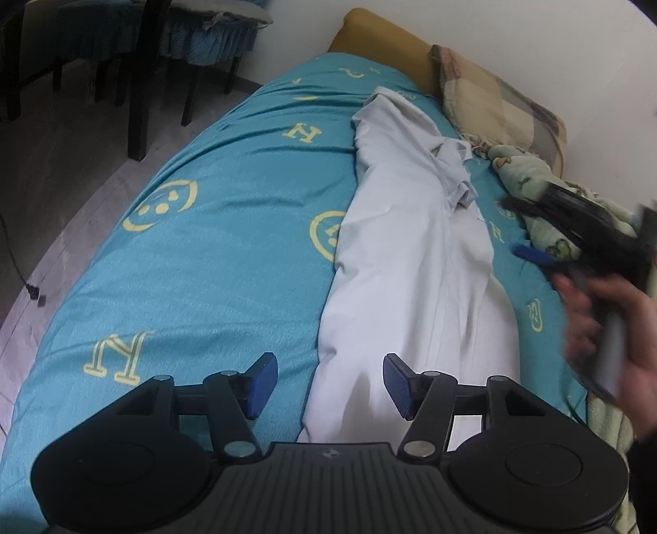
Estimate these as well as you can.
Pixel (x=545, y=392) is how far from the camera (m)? 0.358
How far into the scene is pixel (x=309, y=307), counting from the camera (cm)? 23.6
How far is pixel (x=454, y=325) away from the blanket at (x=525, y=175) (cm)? 64.7
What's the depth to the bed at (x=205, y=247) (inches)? 9.0
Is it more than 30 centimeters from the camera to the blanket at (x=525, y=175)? yes
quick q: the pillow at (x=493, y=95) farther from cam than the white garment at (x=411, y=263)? yes
